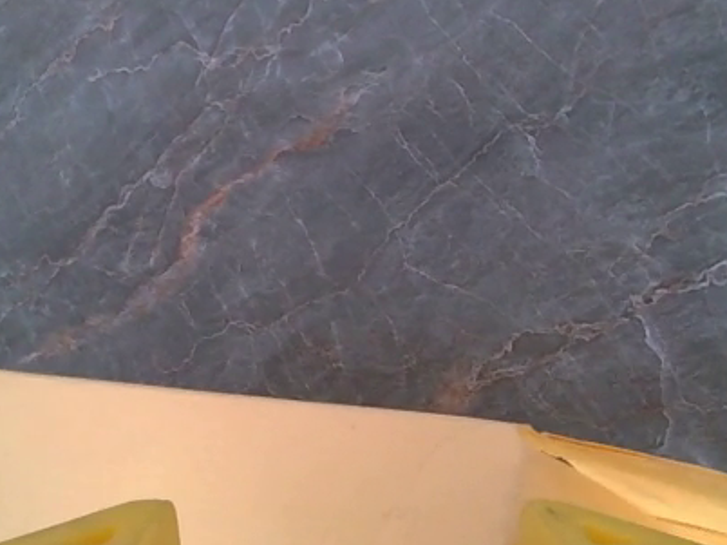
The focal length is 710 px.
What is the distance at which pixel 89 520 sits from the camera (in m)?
0.083

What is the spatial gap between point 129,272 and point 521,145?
0.511 ft

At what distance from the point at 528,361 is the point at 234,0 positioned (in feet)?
0.545

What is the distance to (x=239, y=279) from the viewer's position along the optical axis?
25.4cm

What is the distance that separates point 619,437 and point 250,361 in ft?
0.407

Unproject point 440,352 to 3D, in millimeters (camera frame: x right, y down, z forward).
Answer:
(24, 25, 225)

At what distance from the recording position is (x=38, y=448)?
0.140m

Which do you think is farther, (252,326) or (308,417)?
(252,326)

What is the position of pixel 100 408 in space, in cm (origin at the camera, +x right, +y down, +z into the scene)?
(-5.2, 2.7, 13.9)

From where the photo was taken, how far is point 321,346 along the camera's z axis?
0.241 metres

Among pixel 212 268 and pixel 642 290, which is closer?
pixel 642 290

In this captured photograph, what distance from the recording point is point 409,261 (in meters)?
0.230

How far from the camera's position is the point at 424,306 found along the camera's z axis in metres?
0.228

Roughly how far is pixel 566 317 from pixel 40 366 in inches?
8.32

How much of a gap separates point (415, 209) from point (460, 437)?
0.131 m

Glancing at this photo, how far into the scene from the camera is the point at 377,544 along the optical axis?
10.5cm

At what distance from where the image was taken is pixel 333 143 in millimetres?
242

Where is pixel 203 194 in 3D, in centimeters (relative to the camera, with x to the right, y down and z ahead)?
(-6.0, -2.9, 26.1)

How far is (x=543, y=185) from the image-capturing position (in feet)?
0.704

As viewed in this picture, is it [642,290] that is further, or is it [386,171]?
[386,171]

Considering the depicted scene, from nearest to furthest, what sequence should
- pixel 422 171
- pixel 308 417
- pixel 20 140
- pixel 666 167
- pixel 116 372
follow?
pixel 308 417 < pixel 666 167 < pixel 422 171 < pixel 116 372 < pixel 20 140

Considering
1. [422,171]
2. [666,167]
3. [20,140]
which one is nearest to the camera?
[666,167]

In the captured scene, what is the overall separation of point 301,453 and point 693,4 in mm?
170
